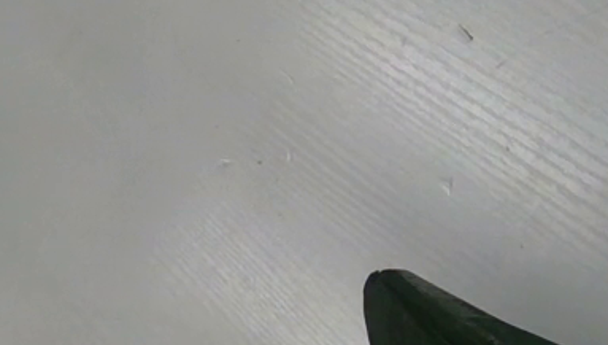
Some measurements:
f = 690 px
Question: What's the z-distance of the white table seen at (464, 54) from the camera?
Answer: about 0.297 m

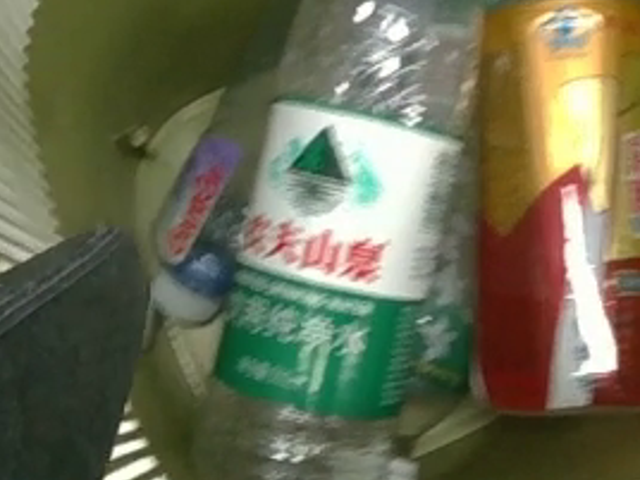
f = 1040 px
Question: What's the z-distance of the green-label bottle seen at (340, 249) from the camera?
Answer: about 0.344 m

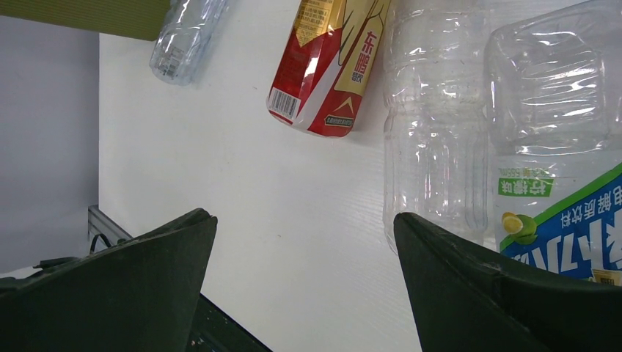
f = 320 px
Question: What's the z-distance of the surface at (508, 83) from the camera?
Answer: about 0.158 m

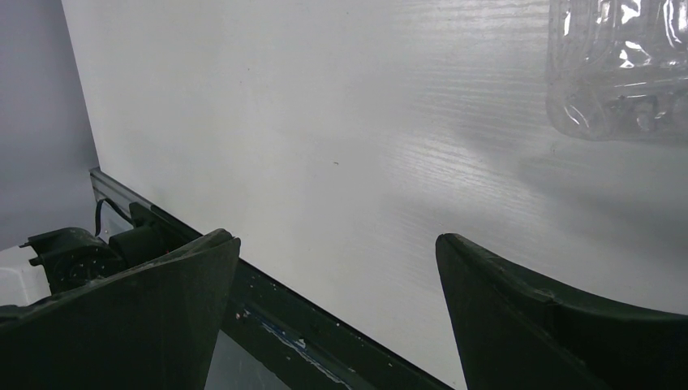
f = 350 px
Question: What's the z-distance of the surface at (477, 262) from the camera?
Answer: about 0.109 m

